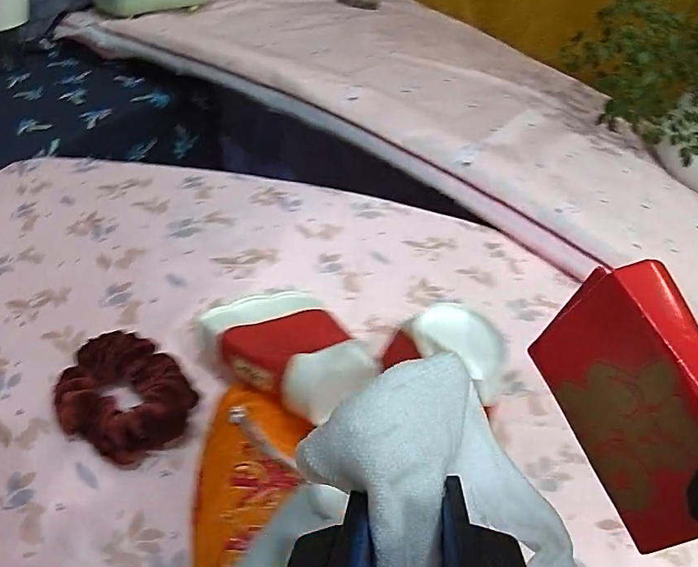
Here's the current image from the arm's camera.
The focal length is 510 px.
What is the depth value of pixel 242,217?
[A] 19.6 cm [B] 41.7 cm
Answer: B
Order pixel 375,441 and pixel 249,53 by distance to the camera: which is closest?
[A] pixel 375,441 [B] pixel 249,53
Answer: A
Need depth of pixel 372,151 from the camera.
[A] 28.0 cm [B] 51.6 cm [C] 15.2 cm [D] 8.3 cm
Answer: B
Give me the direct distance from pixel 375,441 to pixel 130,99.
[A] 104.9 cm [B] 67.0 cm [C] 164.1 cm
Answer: B
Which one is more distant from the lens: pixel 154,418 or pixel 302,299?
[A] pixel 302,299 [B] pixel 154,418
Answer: A
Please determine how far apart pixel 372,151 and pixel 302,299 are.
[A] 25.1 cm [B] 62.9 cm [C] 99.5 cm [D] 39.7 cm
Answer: A
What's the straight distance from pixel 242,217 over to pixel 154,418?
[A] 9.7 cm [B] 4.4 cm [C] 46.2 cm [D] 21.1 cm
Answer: D
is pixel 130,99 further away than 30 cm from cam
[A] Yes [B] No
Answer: A
